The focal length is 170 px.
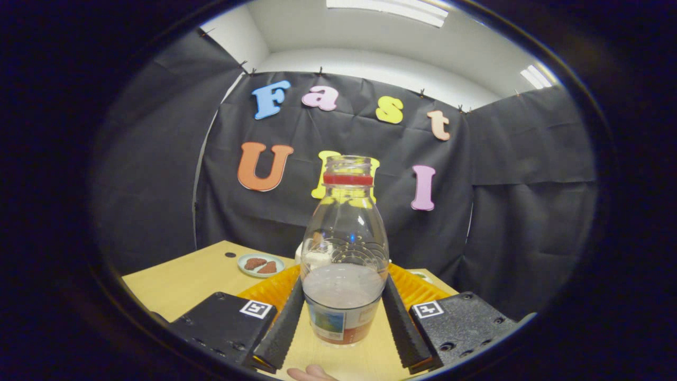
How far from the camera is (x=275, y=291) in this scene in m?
0.089

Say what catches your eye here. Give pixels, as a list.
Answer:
- wooden table (180, 280)
- red neck ring (348, 181)

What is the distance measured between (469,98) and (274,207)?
2047 millimetres

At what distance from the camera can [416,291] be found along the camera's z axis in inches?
3.44

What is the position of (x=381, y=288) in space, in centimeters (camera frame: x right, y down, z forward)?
(2.6, 7.2, 10.2)

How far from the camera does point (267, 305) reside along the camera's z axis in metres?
0.066

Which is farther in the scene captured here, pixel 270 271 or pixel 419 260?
pixel 419 260

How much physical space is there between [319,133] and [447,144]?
868 millimetres

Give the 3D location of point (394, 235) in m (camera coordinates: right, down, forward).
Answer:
(0.282, 0.239, 0.901)

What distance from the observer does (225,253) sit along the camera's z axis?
0.634 metres

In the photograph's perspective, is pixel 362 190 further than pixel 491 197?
No

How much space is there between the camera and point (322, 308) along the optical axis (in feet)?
0.304

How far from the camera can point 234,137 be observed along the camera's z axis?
870 millimetres

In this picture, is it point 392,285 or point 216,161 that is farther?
point 216,161

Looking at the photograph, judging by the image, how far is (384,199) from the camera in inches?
35.81

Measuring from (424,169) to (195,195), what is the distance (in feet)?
4.774

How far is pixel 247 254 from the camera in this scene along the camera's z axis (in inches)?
25.65

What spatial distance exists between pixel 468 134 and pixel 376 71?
950 millimetres
